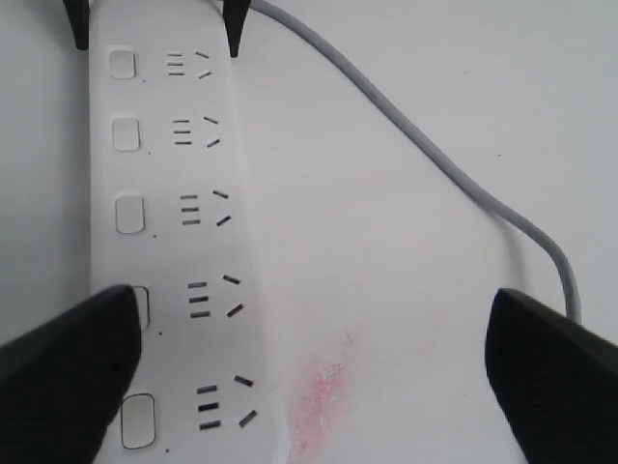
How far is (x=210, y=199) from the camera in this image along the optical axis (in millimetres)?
220

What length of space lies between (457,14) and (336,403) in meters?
0.30

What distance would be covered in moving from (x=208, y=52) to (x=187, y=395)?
17.3 cm

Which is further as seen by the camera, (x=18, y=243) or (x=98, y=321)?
(x=18, y=243)

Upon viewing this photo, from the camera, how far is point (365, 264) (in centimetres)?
26.1

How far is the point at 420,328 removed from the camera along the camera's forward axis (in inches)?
9.96

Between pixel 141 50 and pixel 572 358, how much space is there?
237 millimetres

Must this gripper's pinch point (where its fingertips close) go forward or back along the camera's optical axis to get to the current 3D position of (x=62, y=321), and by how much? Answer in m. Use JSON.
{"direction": "back", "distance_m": 0.025}

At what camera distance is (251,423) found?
185 millimetres

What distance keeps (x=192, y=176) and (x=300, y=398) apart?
116 mm

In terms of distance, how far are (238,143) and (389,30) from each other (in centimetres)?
17.0

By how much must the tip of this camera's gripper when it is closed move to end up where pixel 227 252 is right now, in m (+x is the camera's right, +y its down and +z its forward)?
(-0.038, -0.016, 0.091)

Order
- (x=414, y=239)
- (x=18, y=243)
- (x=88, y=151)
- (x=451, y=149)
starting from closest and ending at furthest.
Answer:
(x=18, y=243)
(x=88, y=151)
(x=414, y=239)
(x=451, y=149)

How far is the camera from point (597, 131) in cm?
35.0

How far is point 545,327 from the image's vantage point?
96mm

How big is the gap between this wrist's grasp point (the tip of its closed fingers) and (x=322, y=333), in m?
0.12

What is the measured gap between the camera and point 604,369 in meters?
0.08

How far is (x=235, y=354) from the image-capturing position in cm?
19.4

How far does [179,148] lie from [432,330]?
160 mm

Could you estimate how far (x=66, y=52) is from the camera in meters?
0.27

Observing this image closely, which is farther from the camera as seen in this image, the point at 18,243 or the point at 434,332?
the point at 434,332

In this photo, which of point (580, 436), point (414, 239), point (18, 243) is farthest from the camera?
point (414, 239)

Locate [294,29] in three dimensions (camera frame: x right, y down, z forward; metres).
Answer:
(-0.009, -0.122, 0.320)

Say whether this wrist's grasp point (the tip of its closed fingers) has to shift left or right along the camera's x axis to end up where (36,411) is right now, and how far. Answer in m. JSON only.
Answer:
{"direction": "left", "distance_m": 0.046}

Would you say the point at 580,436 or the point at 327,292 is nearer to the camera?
the point at 580,436

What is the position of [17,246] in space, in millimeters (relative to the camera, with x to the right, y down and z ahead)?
(-134, 16, 222)

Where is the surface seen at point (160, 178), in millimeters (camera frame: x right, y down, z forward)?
(-68, -15, 219)
